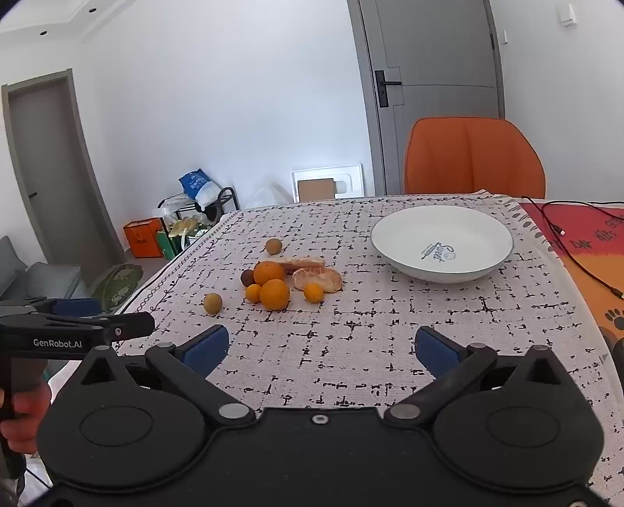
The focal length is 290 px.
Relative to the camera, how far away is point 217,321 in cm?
35.4

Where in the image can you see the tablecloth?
[351,351]

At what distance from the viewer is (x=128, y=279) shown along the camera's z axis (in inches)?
82.99

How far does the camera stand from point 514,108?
3.994ft

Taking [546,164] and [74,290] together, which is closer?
[546,164]

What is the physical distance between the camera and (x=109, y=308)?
1.76 meters

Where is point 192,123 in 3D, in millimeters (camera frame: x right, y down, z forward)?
(-944, -993, 1843)

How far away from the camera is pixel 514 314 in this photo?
0.890 ft

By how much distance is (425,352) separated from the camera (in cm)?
11.4

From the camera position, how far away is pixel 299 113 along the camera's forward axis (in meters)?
1.69

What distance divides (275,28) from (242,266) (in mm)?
1754

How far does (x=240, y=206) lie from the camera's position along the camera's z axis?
2109mm

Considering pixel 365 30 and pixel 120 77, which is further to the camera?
pixel 120 77

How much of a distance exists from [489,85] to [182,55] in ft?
6.86

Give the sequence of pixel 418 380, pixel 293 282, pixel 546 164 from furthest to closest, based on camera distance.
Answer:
pixel 546 164 → pixel 293 282 → pixel 418 380

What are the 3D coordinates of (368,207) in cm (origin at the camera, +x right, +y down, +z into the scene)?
(10.0, -10.4, 59.7)

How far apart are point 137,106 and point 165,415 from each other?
2.63 metres

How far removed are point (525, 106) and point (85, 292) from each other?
8.550ft
